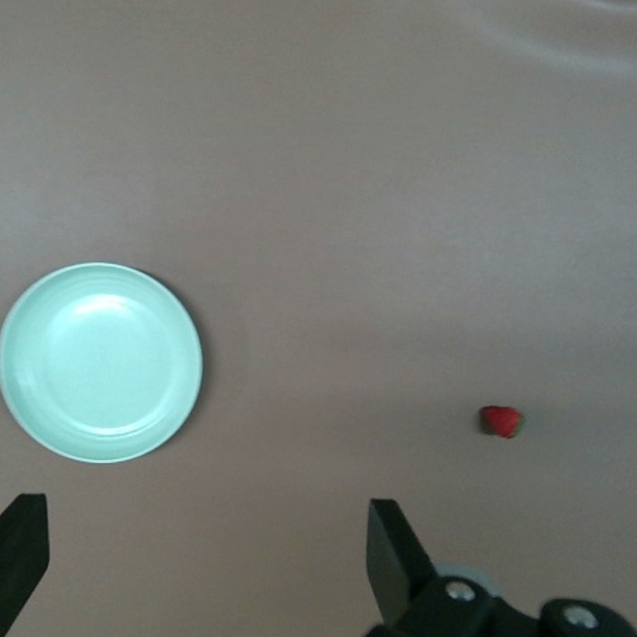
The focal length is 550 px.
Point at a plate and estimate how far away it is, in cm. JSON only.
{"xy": [100, 348], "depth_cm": 54.9}
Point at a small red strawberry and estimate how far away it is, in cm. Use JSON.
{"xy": [501, 421], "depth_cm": 54.8}
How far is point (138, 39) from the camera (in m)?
0.53
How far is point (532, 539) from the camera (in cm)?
58.1
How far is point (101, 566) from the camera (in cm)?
57.5
